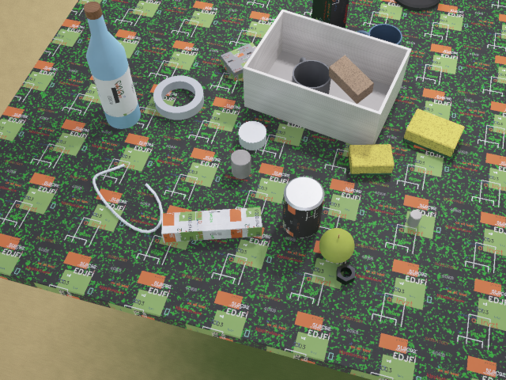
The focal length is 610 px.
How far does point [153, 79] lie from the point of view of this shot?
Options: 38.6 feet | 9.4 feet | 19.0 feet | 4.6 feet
4.6 feet
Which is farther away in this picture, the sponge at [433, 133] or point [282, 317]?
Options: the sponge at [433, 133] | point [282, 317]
the sponge at [433, 133]
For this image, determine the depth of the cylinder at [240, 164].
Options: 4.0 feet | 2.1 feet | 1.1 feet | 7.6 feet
4.0 feet
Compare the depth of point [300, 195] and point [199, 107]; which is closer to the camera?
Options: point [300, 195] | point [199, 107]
point [300, 195]
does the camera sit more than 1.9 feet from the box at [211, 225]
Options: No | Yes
Yes
